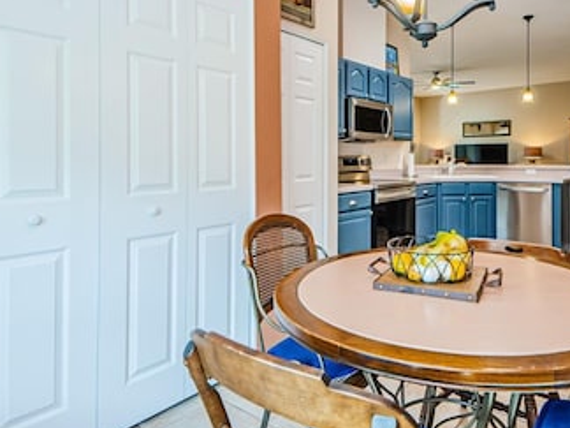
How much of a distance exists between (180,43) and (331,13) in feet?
4.65

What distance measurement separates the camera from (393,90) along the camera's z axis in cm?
432

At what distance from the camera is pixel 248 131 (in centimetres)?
238

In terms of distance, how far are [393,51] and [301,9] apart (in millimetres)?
2562

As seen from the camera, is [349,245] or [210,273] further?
[349,245]

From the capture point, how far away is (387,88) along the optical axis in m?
4.21

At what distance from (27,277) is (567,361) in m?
1.71

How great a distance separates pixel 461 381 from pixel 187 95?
5.71 ft

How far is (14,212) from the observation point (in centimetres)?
168

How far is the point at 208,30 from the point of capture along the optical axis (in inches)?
85.4

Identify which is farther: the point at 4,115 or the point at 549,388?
the point at 4,115

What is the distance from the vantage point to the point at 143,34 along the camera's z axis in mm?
1945

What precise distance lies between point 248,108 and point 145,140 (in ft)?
1.97

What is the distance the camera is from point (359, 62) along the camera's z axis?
13.6 ft

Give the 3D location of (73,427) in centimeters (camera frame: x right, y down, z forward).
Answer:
(-79, 80, 191)

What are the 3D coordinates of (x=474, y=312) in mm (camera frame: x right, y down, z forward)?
(469, 236, 1065)

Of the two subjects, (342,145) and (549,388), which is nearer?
(549,388)

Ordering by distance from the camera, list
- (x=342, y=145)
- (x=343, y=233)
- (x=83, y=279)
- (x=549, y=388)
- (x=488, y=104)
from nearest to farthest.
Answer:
(x=549, y=388) → (x=83, y=279) → (x=343, y=233) → (x=342, y=145) → (x=488, y=104)

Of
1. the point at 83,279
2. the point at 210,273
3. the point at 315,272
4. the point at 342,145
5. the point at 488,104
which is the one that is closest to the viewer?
the point at 315,272

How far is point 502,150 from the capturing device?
9445mm

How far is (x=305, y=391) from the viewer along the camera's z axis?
632 millimetres

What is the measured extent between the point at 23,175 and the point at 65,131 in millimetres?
214

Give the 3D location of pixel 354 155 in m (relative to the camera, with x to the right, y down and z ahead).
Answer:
(0.72, -0.59, 4.35)
